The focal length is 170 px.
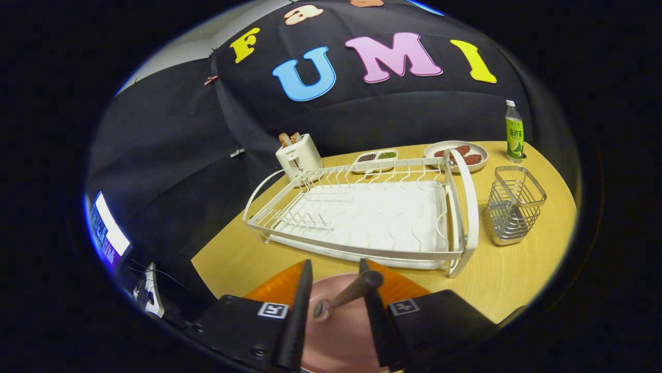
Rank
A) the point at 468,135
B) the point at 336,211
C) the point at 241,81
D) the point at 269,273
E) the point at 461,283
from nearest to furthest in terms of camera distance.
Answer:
the point at 461,283, the point at 269,273, the point at 336,211, the point at 468,135, the point at 241,81

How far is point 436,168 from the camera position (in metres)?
0.404

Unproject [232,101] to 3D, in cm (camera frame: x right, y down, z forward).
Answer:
(-64.0, -65.8, 76.3)

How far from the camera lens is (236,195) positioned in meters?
0.935

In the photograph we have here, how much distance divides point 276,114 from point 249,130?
0.793ft

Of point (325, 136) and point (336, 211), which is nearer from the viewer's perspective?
point (336, 211)

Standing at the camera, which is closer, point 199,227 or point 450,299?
point 450,299

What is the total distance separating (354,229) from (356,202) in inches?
3.69

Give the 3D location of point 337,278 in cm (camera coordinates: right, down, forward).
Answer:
(0.4, 13.4, 20.4)

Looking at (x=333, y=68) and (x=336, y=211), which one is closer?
(x=336, y=211)

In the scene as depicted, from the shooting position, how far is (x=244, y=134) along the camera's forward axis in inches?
34.89

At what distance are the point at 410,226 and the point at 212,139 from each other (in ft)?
3.636

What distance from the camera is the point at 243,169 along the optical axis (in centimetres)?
96.5

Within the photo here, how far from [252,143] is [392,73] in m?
0.878

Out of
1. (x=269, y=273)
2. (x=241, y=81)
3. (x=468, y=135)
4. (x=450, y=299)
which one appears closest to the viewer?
(x=450, y=299)

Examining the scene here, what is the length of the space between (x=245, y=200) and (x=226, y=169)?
25.8 centimetres

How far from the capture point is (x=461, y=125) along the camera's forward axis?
50.9 centimetres

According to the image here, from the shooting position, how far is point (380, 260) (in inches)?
8.42

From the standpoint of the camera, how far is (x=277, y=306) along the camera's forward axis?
0.062 m

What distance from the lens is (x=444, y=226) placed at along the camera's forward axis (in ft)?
0.775

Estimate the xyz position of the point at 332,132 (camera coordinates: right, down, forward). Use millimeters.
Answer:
(-11, -326, 743)

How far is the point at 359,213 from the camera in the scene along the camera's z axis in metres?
0.349

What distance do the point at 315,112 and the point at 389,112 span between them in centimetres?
33.2
